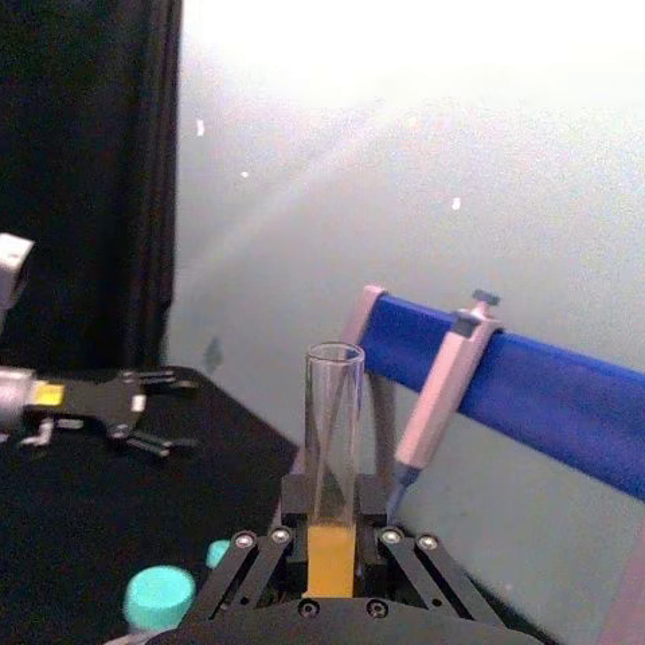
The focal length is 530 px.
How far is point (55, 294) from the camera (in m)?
1.03
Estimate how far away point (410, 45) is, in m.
0.58
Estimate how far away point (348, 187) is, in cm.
67.0
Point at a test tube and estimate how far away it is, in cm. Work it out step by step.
Position in the image: (335, 363)
Opposite edges: (305, 469), (355, 471)
Size in pixels = sqrt((355 - 305)^2 + (471 - 469)^2) = 50 px
True size ≈ 1.3 cm
Depth = focal length * true size / size in pixels = 530 * 1.3 / 50 = 13.8 cm
